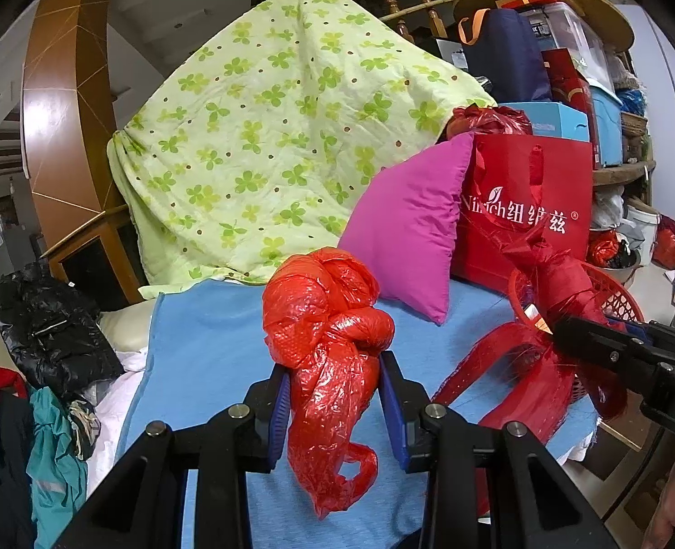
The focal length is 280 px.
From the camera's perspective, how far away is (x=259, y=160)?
103.9 centimetres

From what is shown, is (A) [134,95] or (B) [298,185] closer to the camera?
(B) [298,185]

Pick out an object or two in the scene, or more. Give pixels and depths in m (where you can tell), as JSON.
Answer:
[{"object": "basket", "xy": [617, 298]}, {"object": "crumpled red plastic bag", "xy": [329, 339], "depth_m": 0.102}, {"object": "green clover quilt", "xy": [279, 139], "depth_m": 1.035}, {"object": "red shopping bag", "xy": [529, 212], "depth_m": 0.417}, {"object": "magenta pillow", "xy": [406, 230], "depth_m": 0.532}, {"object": "blue blanket", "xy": [207, 339], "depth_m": 0.642}]

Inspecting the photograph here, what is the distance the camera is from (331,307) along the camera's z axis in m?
0.11

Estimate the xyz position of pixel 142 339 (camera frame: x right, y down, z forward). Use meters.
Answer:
(-0.598, 0.192, 0.683)

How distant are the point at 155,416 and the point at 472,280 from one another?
0.75m

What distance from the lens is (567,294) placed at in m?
0.10

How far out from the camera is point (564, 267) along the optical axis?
0.369 feet

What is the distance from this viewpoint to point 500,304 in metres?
0.51

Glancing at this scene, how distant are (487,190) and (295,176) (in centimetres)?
79.1

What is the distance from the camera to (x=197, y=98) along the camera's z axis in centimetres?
89.9

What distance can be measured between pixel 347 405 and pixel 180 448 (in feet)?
0.19

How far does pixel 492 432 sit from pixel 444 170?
531 mm

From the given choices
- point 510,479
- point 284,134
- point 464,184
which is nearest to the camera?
point 510,479

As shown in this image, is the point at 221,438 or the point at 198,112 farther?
the point at 198,112

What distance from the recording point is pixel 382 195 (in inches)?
24.80

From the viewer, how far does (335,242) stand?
105.3 cm

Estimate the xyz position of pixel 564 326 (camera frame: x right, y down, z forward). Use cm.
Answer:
(11.1, 2.4, 10.0)
